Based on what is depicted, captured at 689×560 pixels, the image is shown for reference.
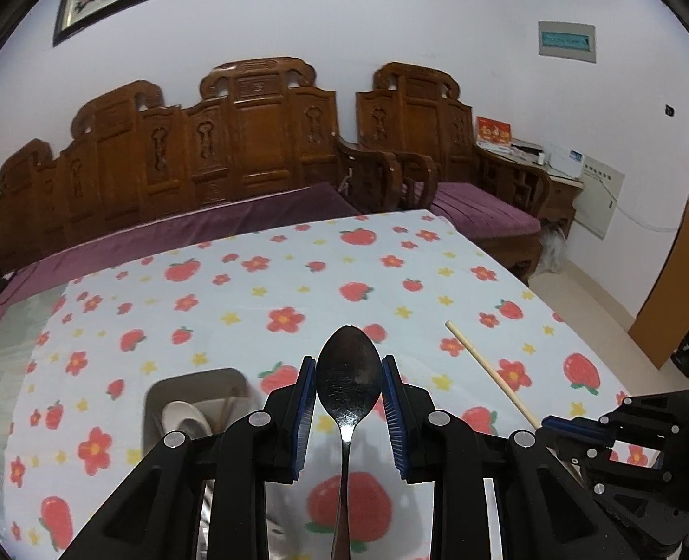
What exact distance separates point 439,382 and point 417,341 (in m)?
0.073

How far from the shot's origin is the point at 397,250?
58.1 centimetres

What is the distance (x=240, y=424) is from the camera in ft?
0.244

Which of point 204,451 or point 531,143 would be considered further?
point 531,143

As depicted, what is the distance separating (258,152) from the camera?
1.130 m

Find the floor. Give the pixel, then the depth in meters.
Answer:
(595, 298), 1.249 meters

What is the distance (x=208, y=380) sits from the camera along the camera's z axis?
10.66 inches

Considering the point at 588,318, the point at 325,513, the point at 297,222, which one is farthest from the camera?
the point at 588,318

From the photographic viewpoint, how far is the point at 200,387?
27.3 cm

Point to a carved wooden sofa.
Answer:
(238, 136)

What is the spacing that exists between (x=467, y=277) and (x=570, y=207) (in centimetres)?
144.2

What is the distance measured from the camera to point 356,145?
1.084 meters

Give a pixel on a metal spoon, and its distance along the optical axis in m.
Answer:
(347,386), 0.109 m

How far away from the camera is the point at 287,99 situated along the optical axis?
1.080 metres

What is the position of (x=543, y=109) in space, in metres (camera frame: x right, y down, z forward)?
(1.407, -1.246, 1.392)

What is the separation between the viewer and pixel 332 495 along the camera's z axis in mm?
214

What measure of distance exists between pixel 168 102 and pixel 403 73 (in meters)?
1.130

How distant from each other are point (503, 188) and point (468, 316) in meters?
1.175

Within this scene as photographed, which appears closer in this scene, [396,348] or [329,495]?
[329,495]

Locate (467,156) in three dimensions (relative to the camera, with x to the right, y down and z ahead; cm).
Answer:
(69.7, -71.7, 142.2)
